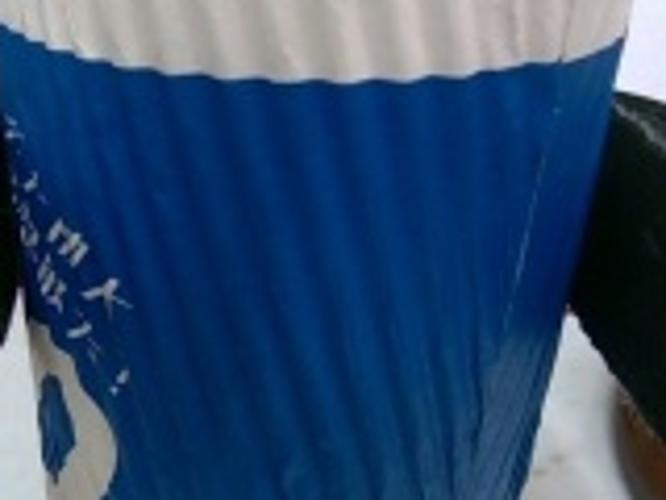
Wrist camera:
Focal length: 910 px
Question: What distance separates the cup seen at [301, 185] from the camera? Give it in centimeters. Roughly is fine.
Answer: Depth: 7 cm.

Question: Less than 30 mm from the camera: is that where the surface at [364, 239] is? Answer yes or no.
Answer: No.

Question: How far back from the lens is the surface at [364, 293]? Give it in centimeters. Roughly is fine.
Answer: Somewhere near 7 cm.

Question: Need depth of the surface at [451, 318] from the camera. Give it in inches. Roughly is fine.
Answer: Estimated at 3 in.

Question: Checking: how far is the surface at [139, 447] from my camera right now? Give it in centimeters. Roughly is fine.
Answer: About 8 cm from the camera.

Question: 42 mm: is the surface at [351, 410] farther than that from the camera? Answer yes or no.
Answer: Yes.

